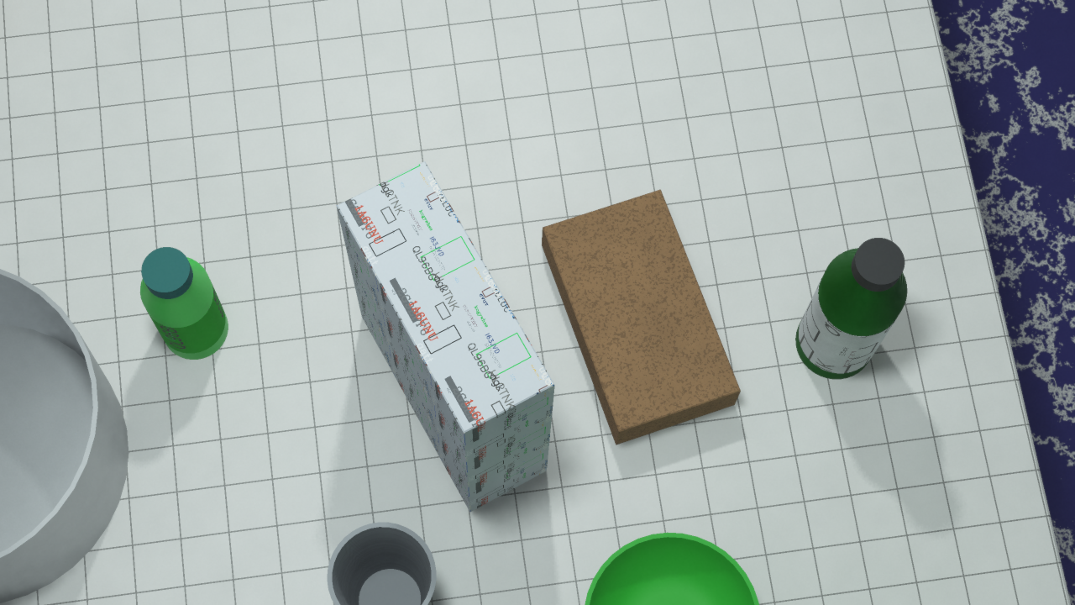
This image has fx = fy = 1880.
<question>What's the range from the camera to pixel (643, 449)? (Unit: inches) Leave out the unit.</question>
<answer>49.6</answer>
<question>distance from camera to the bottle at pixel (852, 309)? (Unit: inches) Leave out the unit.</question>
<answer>45.6</answer>
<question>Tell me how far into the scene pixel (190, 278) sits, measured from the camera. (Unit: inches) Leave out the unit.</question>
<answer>46.1</answer>
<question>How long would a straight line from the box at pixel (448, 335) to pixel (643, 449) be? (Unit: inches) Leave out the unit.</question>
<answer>9.6</answer>
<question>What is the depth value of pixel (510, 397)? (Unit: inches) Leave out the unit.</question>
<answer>41.4</answer>
